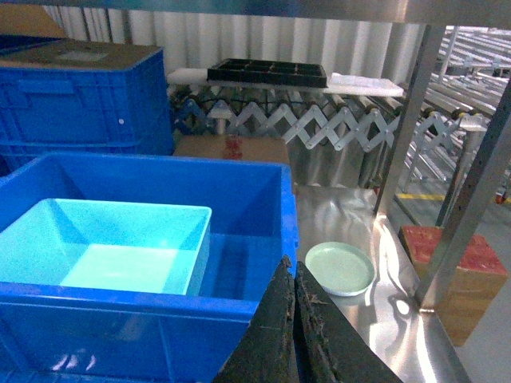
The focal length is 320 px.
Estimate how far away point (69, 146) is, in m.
0.712
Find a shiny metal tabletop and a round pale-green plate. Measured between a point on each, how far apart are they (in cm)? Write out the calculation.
Shiny metal tabletop: pixel (350, 216), depth ≈ 108.7 cm
Round pale-green plate: pixel (341, 268), depth ≈ 86.9 cm
Gap in the image plane ≈ 15.5 cm
Depth gap = 108.7 − 86.9 = 21.8 cm
Straight-line distance = √(gap in the image plane² + depth gap²) = √(15.5² + 21.8²) = 26.7 cm
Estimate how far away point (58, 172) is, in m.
0.626
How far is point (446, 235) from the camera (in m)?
0.656
